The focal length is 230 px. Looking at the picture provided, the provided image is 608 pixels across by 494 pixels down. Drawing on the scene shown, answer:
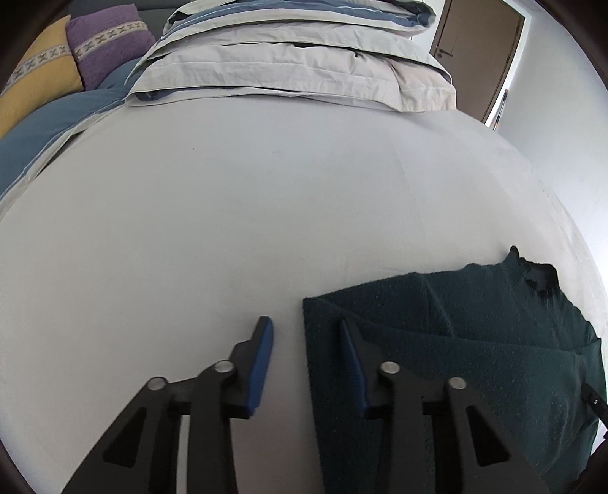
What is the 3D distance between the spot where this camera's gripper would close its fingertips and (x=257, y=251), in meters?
0.058

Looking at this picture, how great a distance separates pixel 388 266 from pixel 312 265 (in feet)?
0.187

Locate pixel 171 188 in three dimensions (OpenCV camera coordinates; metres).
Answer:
(-0.123, -0.068, 0.184)

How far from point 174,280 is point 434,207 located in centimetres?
25.0

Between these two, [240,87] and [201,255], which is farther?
[240,87]

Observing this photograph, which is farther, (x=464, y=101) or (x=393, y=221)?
(x=464, y=101)

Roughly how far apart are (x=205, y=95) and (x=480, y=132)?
0.894 metres

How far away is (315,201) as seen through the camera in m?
0.193

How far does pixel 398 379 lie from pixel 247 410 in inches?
2.07

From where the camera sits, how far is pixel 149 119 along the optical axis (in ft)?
0.905

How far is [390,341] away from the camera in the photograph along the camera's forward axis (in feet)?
0.377

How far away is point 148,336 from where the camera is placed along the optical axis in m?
0.112

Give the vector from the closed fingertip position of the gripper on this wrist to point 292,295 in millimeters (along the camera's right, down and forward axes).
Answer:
(-7, -13, 12)

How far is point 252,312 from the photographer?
0.435 ft

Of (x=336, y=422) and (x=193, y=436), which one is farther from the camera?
(x=336, y=422)

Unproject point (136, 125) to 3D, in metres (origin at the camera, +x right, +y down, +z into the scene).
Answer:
(-0.280, -0.226, 0.262)

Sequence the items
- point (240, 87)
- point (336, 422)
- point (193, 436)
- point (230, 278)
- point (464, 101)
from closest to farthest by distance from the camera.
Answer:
1. point (193, 436)
2. point (336, 422)
3. point (230, 278)
4. point (240, 87)
5. point (464, 101)

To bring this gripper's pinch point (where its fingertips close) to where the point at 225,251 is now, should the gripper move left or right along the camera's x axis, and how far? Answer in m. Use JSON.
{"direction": "left", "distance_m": 0.054}

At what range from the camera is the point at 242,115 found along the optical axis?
28.6 cm

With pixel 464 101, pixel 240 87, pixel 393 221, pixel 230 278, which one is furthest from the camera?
pixel 464 101

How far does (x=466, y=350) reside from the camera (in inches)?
4.24

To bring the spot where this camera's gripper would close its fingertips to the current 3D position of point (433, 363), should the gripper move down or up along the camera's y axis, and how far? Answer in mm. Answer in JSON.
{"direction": "down", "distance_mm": 23}

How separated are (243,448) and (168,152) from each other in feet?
0.947

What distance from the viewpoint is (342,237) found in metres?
0.174

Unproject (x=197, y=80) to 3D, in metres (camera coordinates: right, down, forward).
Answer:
(-0.207, -0.351, 0.312)

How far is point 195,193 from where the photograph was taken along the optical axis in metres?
0.183

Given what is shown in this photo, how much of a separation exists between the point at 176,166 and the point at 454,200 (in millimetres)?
322
